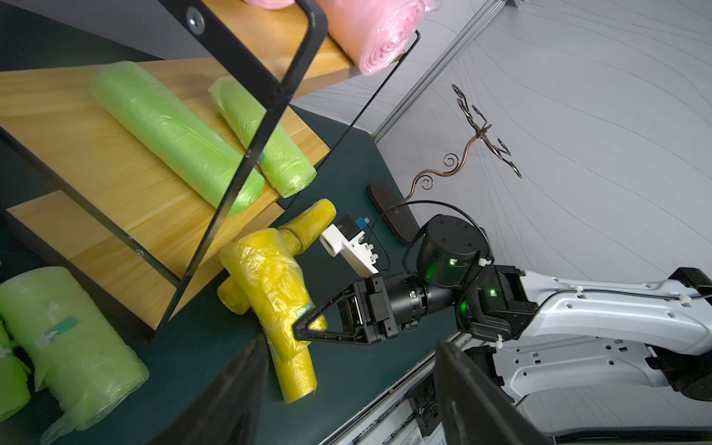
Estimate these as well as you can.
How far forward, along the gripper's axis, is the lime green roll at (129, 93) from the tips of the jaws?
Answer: ~15.7 centimeters
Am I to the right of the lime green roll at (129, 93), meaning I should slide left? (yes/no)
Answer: Yes
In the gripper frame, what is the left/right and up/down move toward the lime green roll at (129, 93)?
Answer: Left: 17.8 centimeters; up: 7.9 centimeters
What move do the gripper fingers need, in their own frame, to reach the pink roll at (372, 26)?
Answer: Right: 1.1 centimeters; up: 11.1 centimeters; forward: 9.6 centimeters
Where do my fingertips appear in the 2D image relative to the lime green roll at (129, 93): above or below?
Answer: Below
